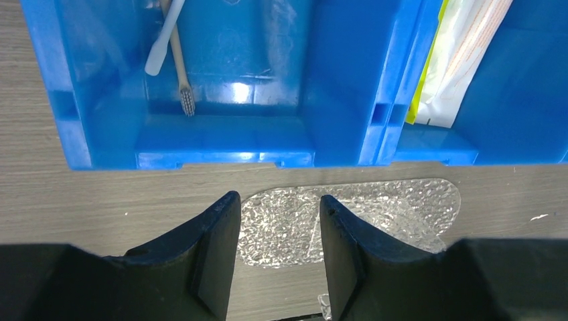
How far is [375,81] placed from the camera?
14.1cm

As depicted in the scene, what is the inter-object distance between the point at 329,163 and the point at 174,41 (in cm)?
14.1

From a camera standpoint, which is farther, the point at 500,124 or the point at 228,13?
the point at 500,124

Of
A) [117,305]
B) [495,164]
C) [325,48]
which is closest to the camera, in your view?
[117,305]

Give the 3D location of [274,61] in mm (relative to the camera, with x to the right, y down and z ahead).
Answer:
(-8, -81, 232)

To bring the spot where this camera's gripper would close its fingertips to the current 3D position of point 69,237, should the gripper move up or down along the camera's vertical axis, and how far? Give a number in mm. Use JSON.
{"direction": "down", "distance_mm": 55}

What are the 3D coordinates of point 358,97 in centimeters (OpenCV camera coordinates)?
(4.0, -3.6, 15.8)

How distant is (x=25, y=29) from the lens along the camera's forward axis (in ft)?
0.62

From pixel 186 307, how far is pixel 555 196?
534 millimetres

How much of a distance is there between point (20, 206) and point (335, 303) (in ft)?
0.96

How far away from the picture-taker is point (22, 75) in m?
0.20

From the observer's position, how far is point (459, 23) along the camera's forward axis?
217 mm

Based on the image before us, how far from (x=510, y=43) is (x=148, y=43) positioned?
27.8cm

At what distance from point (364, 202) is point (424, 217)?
0.10 meters

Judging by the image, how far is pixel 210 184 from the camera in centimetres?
28.0

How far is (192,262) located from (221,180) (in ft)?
0.70

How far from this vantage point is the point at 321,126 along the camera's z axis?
0.21 metres

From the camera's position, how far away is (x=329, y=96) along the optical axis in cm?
19.5

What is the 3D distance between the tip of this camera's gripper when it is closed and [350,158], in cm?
4.9

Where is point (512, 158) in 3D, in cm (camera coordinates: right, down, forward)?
(18.4, -0.3, 22.9)

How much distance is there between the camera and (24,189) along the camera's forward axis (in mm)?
244

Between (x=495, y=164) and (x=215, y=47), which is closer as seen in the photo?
(x=215, y=47)

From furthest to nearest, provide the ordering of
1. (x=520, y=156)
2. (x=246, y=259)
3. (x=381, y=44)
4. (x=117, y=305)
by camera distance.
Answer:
1. (x=246, y=259)
2. (x=520, y=156)
3. (x=381, y=44)
4. (x=117, y=305)

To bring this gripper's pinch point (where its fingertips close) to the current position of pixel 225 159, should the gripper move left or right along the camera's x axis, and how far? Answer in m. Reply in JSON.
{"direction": "left", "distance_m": 0.039}

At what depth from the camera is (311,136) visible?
22.9 centimetres

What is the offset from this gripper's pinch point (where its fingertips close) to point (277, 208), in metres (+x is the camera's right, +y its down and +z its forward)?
(-0.004, 0.032, 0.163)
